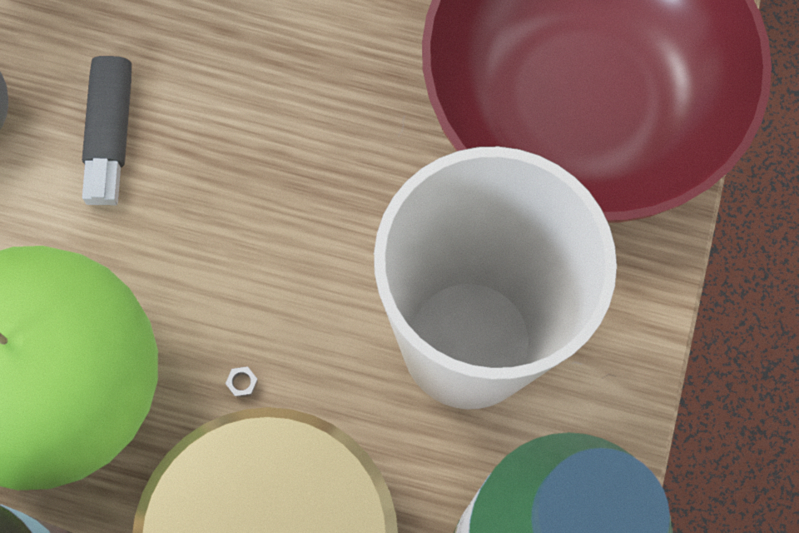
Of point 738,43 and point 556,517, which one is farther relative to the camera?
point 738,43

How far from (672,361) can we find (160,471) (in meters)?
0.185

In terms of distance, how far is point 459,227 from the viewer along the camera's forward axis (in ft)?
1.354

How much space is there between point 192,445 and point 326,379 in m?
0.062

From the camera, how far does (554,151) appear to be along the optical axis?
0.476m

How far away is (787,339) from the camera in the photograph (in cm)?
119.1

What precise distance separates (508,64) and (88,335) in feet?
0.639

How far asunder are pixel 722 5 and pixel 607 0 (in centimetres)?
4.4

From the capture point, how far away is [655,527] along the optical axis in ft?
0.948

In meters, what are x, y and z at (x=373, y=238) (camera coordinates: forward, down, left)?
(0.469, -0.010, 0.010)

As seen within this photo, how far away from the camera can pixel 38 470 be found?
0.390 m

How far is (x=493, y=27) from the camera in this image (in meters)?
0.485

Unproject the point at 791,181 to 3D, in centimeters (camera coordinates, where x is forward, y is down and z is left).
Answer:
(123.7, -8.2, -38.1)

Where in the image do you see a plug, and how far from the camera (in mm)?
(106, 128), 466 mm

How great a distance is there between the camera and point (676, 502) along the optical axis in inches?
45.07

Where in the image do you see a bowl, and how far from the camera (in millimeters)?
(604, 89), 483 millimeters

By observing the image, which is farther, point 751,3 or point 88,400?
point 751,3

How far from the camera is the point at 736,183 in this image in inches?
48.62

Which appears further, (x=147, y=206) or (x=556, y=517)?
(x=147, y=206)
